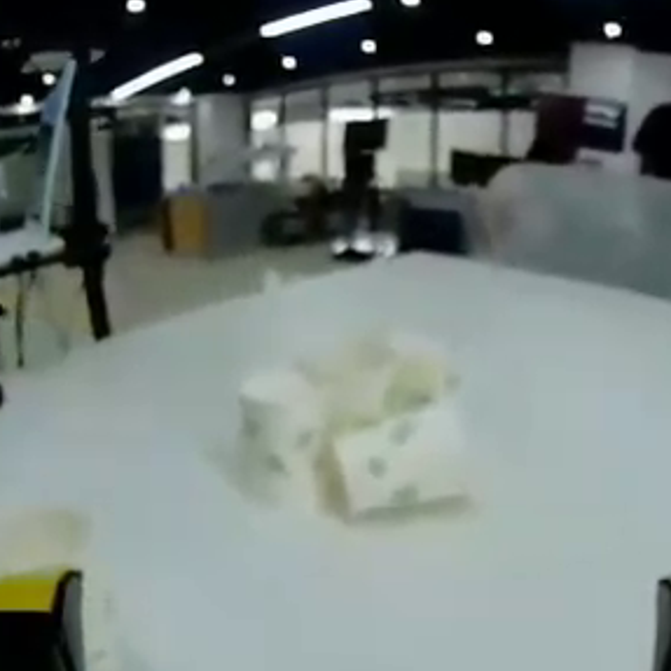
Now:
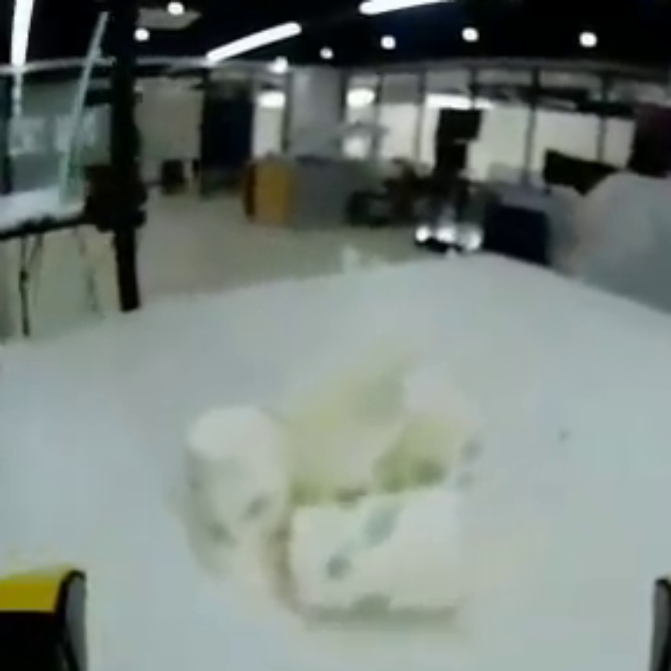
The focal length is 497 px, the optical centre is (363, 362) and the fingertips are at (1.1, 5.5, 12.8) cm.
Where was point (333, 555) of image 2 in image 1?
[371, 457]
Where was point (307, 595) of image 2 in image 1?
[355, 496]
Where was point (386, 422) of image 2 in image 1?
[383, 366]
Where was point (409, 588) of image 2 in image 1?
[432, 478]
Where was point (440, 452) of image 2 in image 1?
[429, 384]
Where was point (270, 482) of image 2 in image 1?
[310, 419]
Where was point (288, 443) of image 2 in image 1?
[319, 388]
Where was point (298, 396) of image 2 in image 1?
[312, 356]
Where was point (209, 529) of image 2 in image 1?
[266, 463]
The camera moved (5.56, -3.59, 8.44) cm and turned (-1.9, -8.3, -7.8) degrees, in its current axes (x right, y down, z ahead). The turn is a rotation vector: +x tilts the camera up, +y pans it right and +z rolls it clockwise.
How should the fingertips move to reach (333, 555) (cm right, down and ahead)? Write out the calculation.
In image 1: (371, 457)
Lens distortion: too large to triangulate
Estimated depth ≈ 21.8 cm
Right of the camera ≈ -1.4 cm
Down from the camera ≈ 8.9 cm
From the fingertips = (right, down, depth) - fingertips = (-1.4, 8.9, 21.8) - (1.1, 5.5, 12.8) = (-2.5, 3.4, 9.0) cm
Between the fingers? no
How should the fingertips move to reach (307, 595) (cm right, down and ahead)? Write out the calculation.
In image 1: (355, 496)
Lens distortion: too large to triangulate
Estimated depth ≈ 22.1 cm
Right of the camera ≈ -2.7 cm
Down from the camera ≈ 11.3 cm
From the fingertips = (right, down, depth) - fingertips = (-2.7, 11.3, 22.1) - (1.1, 5.5, 12.8) = (-3.8, 5.8, 9.3) cm
Between the fingers? no
